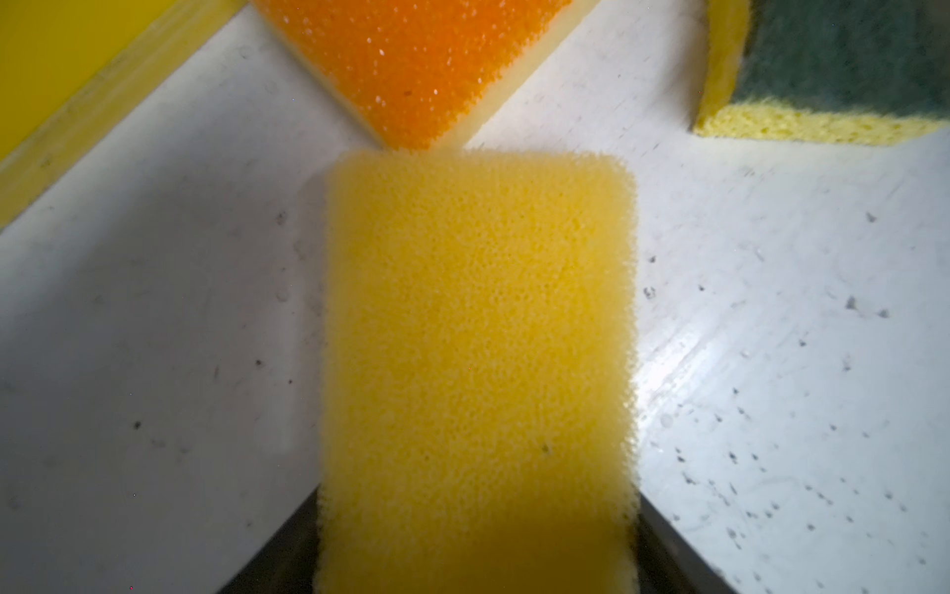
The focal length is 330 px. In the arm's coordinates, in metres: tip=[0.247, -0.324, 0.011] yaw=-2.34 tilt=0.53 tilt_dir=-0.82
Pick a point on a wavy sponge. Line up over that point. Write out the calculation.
Wavy sponge: pixel (826, 71)
Spot straight below the gripper: (473, 474)
Offset right in the image ≈ 0.086 m
Offset up in the image ≈ 0.099 m
Image right, in the arm's axes = (cos(yaw), sin(yaw)) = (cos(-2.34), sin(-2.34)) = (-0.696, -0.718)
Image up, in the arm's axes = (-sin(yaw), cos(yaw)) = (0.718, -0.696)
Move = offset right · image right + offset up · image up = 0.086 · (-0.696, -0.718) + 0.099 · (0.718, -0.696) = (0.011, -0.131) m
Target = tip + move = (0.247, -0.324) + (0.011, -0.131) = (0.258, -0.455) m
Distance to move = √(0.011² + (-0.131)²) = 0.131 m
Already lined up (within 0.02 m)? 0.131 ≥ 0.02, so no
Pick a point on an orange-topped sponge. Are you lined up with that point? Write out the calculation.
Orange-topped sponge: pixel (420, 65)
Spot straight below the gripper: (473, 474)
Offset right in the image ≈ -0.012 m
Offset up in the image ≈ 0.102 m
Image right, in the arm's axes = (cos(yaw), sin(yaw)) = (cos(-2.34), sin(-2.34)) = (-0.696, -0.718)
Image up, in the arm's axes = (-sin(yaw), cos(yaw)) = (0.718, -0.696)
Move = offset right · image right + offset up · image up = -0.012 · (-0.696, -0.718) + 0.102 · (0.718, -0.696) = (0.082, -0.062) m
Target = tip + move = (0.247, -0.324) + (0.082, -0.062) = (0.329, -0.386) m
Distance to move = √(0.082² + (-0.062)²) = 0.103 m
Lined up (within 0.02 m)? 0.103 ≥ 0.02, so no
